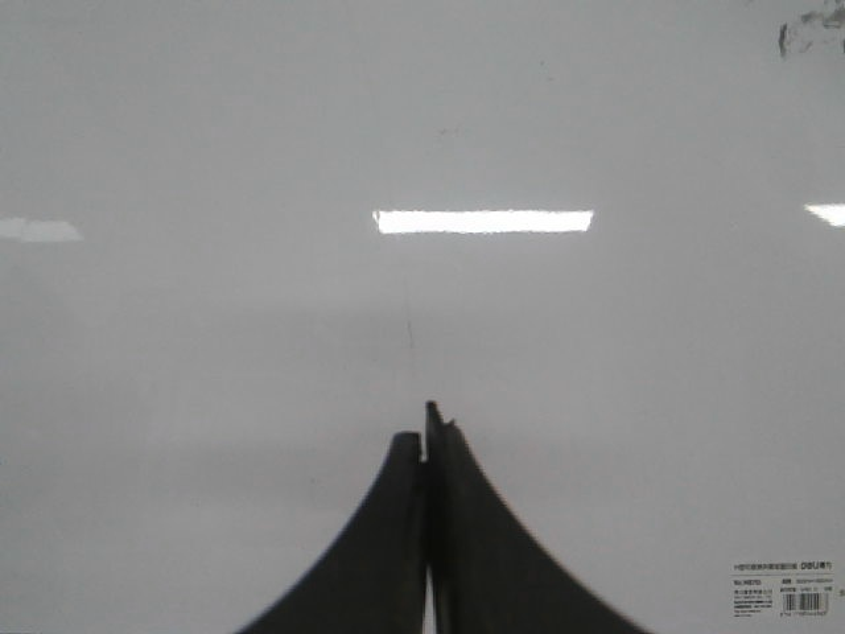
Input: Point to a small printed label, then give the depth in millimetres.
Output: (782, 596), 309 millimeters
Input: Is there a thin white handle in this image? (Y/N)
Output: N
